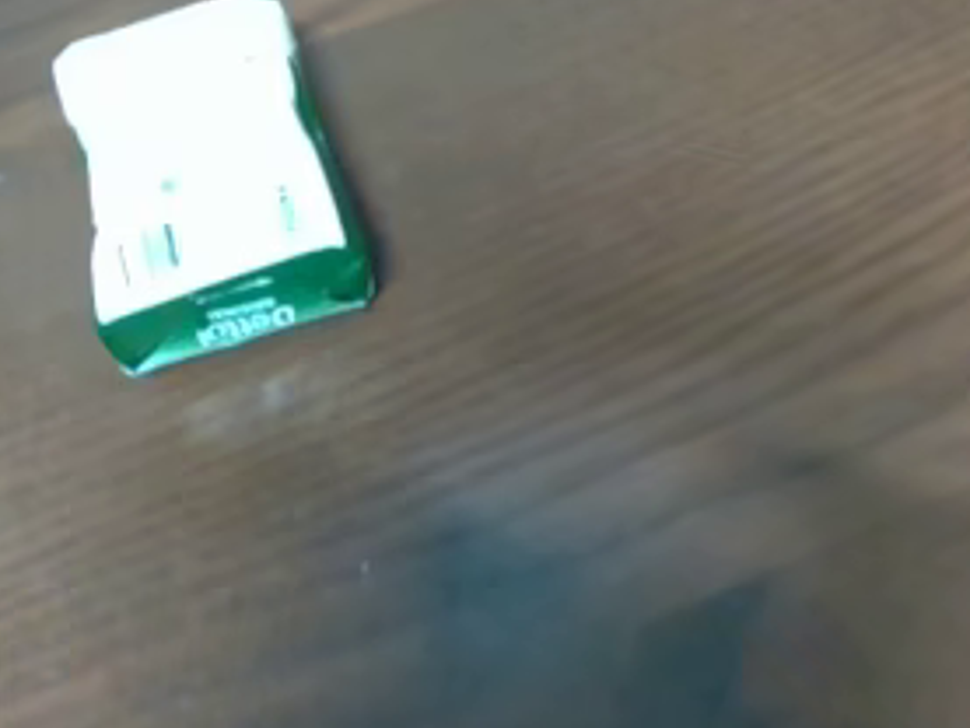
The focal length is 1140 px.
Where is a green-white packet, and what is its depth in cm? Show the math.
Pixel: (225, 250)
Opposite edges: (91, 212), (326, 141)
Size in the image = sqrt((326 - 91)**2 + (212 - 141)**2) = 245 px
Real size ~ 5.3 cm
Distance = focal length * real size / size in the image = 1140 * 5.3 / 245 = 24.7 cm
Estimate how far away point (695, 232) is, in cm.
25.5
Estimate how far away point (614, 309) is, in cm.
24.5
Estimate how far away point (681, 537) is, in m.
0.214
